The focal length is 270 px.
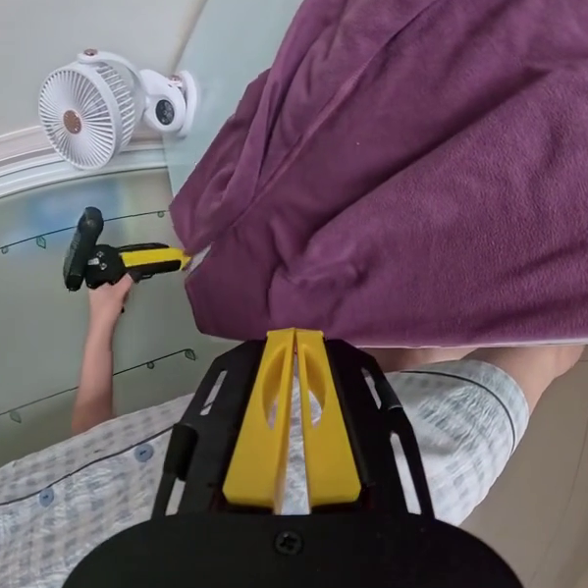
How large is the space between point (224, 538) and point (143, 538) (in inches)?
0.69

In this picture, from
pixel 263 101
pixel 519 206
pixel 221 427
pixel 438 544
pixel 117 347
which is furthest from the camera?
pixel 117 347

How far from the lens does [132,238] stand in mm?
648

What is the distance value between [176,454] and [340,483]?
4.4 cm

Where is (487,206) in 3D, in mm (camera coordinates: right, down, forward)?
(124, -59, 149)

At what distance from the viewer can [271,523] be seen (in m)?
0.042

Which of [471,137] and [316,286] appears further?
[316,286]

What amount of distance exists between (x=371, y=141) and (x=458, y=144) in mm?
76

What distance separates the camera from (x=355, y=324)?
0.887 feet

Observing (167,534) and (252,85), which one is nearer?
(167,534)

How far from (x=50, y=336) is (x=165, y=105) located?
575mm

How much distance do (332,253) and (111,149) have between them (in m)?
0.444

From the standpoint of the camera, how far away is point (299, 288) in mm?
325

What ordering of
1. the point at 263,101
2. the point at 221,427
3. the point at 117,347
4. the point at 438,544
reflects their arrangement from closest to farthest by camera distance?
1. the point at 438,544
2. the point at 221,427
3. the point at 263,101
4. the point at 117,347

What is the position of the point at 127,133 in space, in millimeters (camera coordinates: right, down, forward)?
(-296, -298, 401)

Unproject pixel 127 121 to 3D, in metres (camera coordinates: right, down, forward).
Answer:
(-0.285, -0.310, 0.378)

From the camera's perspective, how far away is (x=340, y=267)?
26.5cm

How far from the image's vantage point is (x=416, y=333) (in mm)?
215

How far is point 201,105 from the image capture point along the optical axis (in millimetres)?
443

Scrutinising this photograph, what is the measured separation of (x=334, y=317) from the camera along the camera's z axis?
29.3 cm

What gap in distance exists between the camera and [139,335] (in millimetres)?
641

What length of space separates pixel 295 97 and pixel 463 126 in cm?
15.7

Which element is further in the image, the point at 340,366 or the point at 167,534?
the point at 340,366
